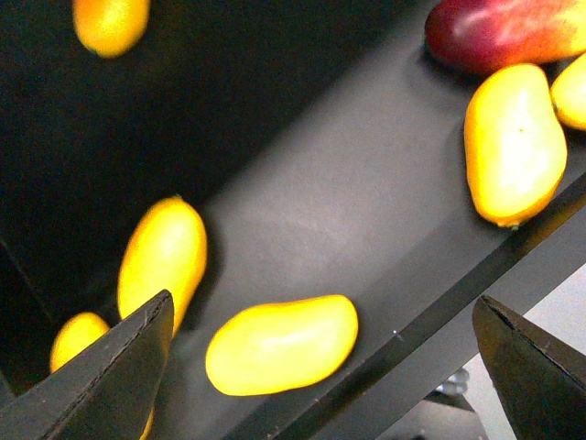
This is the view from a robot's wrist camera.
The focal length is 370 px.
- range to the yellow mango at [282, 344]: 228 millimeters.
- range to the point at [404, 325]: 252 millimeters.
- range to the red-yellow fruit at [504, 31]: 220 millimeters.
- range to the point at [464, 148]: 259 millimeters.
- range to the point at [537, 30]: 216 millimeters.
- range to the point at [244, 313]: 260 millimeters.
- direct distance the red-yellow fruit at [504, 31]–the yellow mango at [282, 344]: 235 millimeters.
